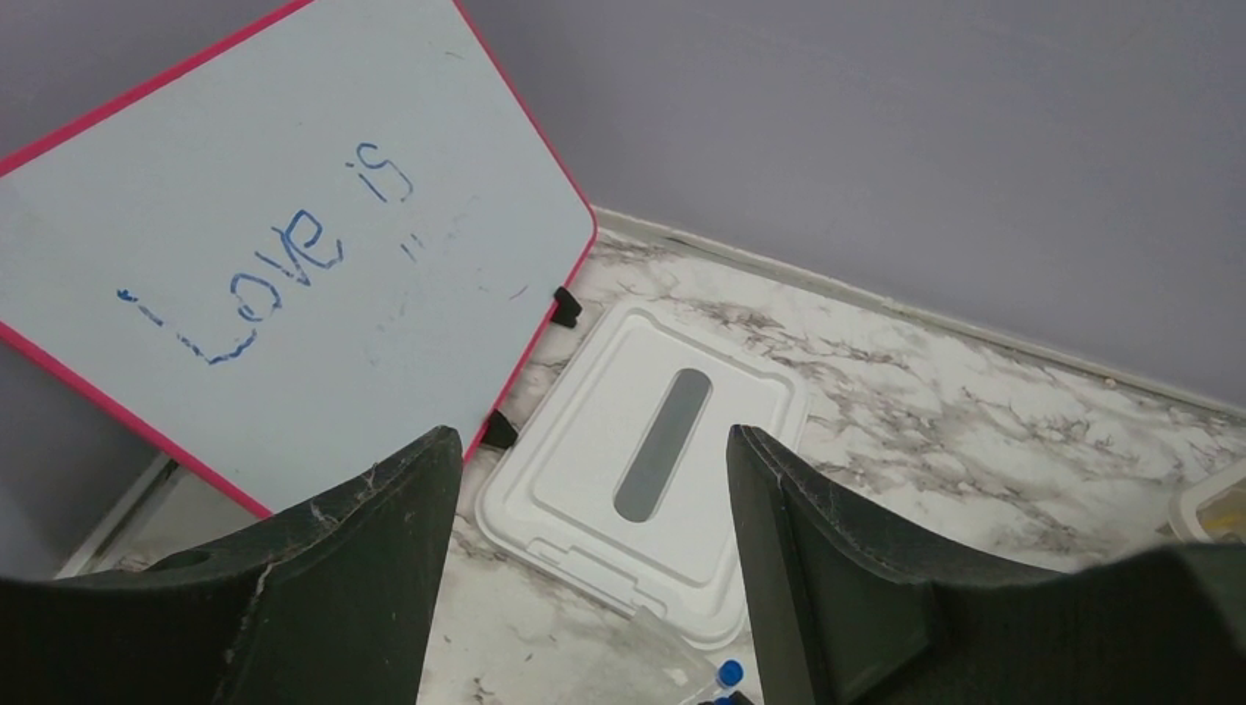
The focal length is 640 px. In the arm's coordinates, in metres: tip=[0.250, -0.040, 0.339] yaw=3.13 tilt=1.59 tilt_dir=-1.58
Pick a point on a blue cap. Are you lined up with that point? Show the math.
Blue cap: pixel (729, 671)
Going straight down, the gripper lands: below the picture
Gap right in the picture ≈ 0.119 m
Gap up in the picture ≈ 0.018 m
Picture right, in the arm's axes = (cos(yaw), sin(yaw)) = (cos(3.13), sin(3.13)) = (-1.000, 0.012)
Picture up, in the arm's axes = (-sin(yaw), cos(yaw)) = (-0.012, -1.000)
Move = gap right * picture right + gap up * picture up = 0.119 * (-1.000, 0.012) + 0.018 * (-0.012, -1.000) = (-0.119, -0.017) m
New position = tip + move = (0.250, -0.040) + (-0.119, -0.017) = (0.131, -0.057) m
Length of the move = sqrt((-0.119)^2 + (-0.017)^2) = 0.120 m
Lined up (within 0.02 m)? 0.120 >= 0.02, so no
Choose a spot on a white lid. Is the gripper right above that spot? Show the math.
White lid: pixel (656, 389)
Going straight down, the gripper lands: below the picture
Gap right in the picture ≈ 0.101 m
Gap up in the picture ≈ 0.271 m
Picture right, in the arm's axes = (cos(yaw), sin(yaw)) = (cos(3.13), sin(3.13)) = (-1.000, 0.012)
Picture up, in the arm's axes = (-sin(yaw), cos(yaw)) = (-0.012, -1.000)
Move = gap right * picture right + gap up * picture up = 0.101 * (-1.000, 0.012) + 0.271 * (-0.012, -1.000) = (-0.104, -0.270) m
New position = tip + move = (0.250, -0.040) + (-0.104, -0.270) = (0.146, -0.310) m
Length of the move = sqrt((-0.104)^2 + (-0.270)^2) = 0.289 m
Lined up (within 0.02 m)? 0.289 >= 0.02, so no
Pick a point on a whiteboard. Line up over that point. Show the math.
Whiteboard: pixel (296, 234)
Going straight down, the gripper lands: below the picture
Gap right in the picture ≈ -0.168 m
Gap up in the picture ≈ 0.236 m
Picture right, in the arm's axes = (cos(yaw), sin(yaw)) = (cos(3.13), sin(3.13)) = (-1.000, 0.012)
Picture up, in the arm's axes = (-sin(yaw), cos(yaw)) = (-0.012, -1.000)
Move = gap right * picture right + gap up * picture up = -0.168 * (-1.000, 0.012) + 0.236 * (-0.012, -1.000) = (0.165, -0.238) m
New position = tip + move = (0.250, -0.040) + (0.165, -0.238) = (0.415, -0.278) m
Length of the move = sqrt(0.165^2 + (-0.238)^2) = 0.290 m
Already lined up (within 0.02 m)? 0.290 >= 0.02, so no
